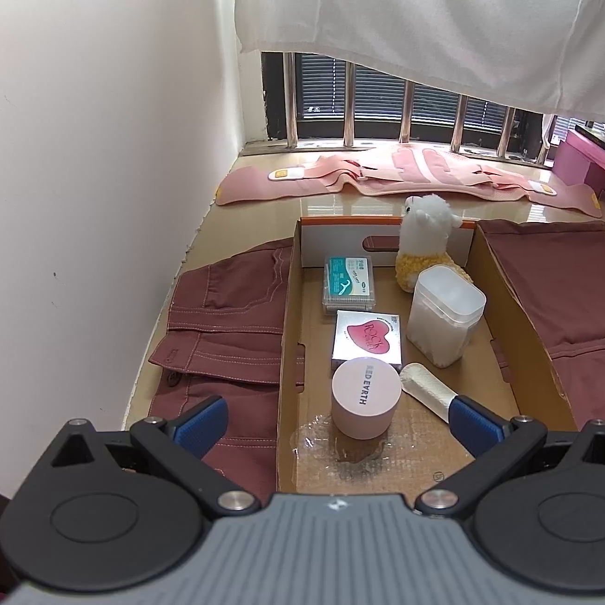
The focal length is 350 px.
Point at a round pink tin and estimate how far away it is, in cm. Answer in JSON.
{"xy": [366, 387], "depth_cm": 26.8}
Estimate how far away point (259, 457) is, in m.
0.273
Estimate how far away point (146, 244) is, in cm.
35.9
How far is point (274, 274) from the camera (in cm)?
42.5
